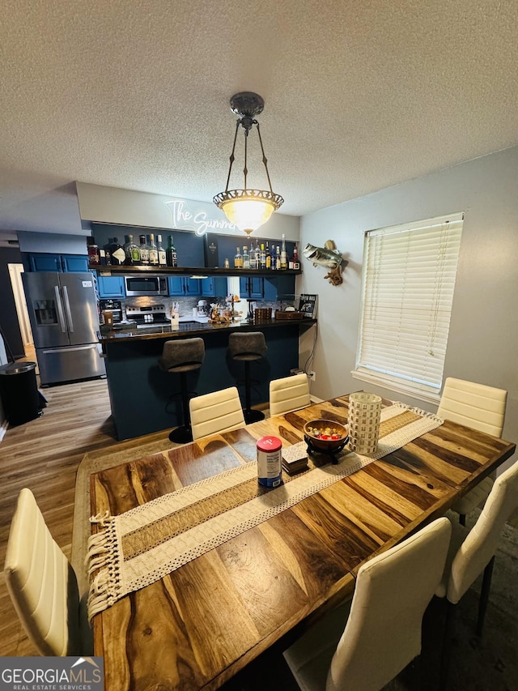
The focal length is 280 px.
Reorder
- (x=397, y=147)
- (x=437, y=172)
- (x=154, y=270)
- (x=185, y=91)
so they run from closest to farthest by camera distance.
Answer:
(x=185, y=91)
(x=397, y=147)
(x=437, y=172)
(x=154, y=270)

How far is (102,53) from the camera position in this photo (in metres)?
1.13

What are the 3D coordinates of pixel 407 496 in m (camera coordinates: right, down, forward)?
(0.59, 0.60, 1.12)

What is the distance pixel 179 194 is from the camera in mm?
2875

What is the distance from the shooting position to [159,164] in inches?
84.3

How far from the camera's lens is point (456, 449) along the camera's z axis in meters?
1.44

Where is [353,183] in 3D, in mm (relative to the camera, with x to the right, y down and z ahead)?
(880, -1511, 2609)

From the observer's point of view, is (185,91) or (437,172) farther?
(437,172)

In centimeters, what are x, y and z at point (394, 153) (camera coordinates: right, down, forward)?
(98, -138, 202)

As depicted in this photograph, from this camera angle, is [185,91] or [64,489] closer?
[185,91]

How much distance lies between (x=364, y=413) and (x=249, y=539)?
2.50 ft

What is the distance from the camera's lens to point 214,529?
0.96 meters

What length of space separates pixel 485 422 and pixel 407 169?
6.63 feet

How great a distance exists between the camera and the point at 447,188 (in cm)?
229

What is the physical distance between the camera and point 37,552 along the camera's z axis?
0.84 metres

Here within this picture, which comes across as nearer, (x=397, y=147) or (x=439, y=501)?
(x=439, y=501)

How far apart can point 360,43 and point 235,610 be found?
197 cm

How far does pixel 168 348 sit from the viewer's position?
2.65m

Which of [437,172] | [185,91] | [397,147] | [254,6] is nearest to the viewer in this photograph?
[254,6]

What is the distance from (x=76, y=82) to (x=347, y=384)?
3316 millimetres

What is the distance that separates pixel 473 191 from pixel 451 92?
103 cm

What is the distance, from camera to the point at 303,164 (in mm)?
2199

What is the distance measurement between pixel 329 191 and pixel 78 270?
4665 mm
